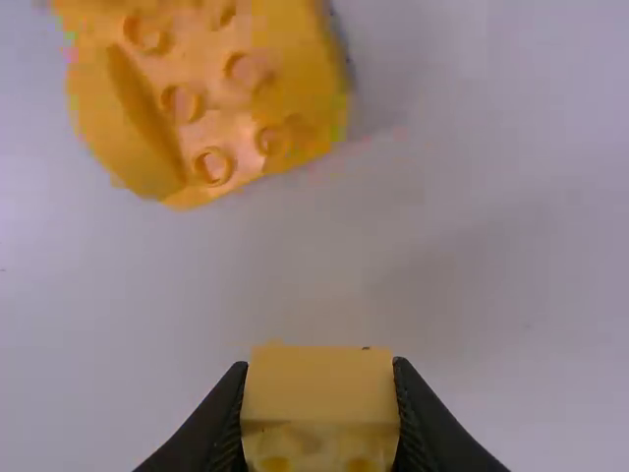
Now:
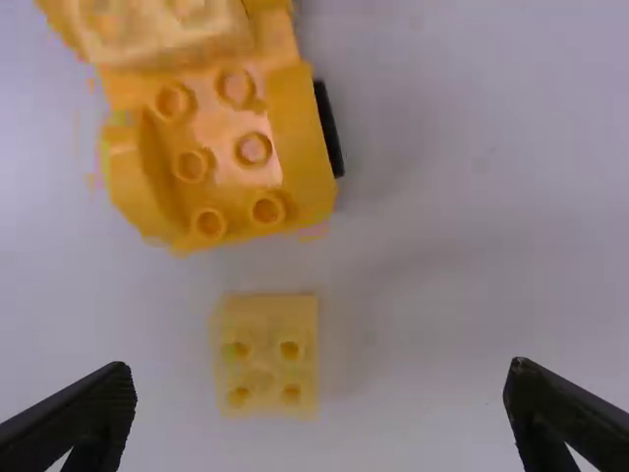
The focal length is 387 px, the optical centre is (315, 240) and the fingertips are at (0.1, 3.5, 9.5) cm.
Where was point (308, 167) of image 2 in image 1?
[312, 77]
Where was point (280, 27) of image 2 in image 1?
out of view
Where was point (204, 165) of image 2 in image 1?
[194, 99]
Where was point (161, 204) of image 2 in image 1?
[148, 148]
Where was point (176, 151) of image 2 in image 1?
[159, 86]
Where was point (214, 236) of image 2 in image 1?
[218, 183]
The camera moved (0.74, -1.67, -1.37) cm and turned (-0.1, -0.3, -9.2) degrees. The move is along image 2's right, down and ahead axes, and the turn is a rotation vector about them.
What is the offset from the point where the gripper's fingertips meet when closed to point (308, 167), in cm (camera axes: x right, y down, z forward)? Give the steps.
Match in image 1: (312, 77)
Lens distortion: small
Corrected for the turn = (312, 77) rotated by (0.1, 0.3, 9.2) degrees = (340, 78)
Parallax in y = 78 − 167 = -89 px
Pixels from centre = 78 − 240 = -162 px
Depth = (focal length × move down − pixels from centre × move ahead) ÷ parallax = (387 × (-1.67) − (-162) × (-1.37)) ÷ (-89) = (-646.29 − 221.94) ÷ (-89) = -868.23 ÷ (-89) = 9.8 cm
Right of the camera = (x − centre x) × depth ÷ focal length = (308 − 315) × 9.8 ÷ 387 = -0.2 cm
Down from the camera = (y − centre y) × depth ÷ focal length = (167 − 240) × 9.8 ÷ 387 = -1.8 cm
Offset = (right, down, depth) − fingertips = (-0.2, -1.8, 9.8) − (0.1, 3.5, 9.5) = (-0.3, -5.3, 0.3) cm
If I closed now, would that point be between the fingertips? no
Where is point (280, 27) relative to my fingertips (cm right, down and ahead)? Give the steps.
Match in image 1: out of view, so can't triangulate
Depth by eye ≈ 9.1 cm
Right of the camera = (x − centre x) × depth ÷ focal length = (280 − 315) × 9.1 ÷ 387 = -0.8 cm
Down from the camera = (y − centre y) × depth ÷ focal length = (27 − 240) × 9.1 ÷ 387 = -5.0 cm
Offset = (right, down, depth) − fingertips = (-0.8, -5.0, 9.1) − (0.1, 3.5, 9.5) = (-0.9, -8.5, -0.4) cm
If I closed now, would that point be between the fingertips? no
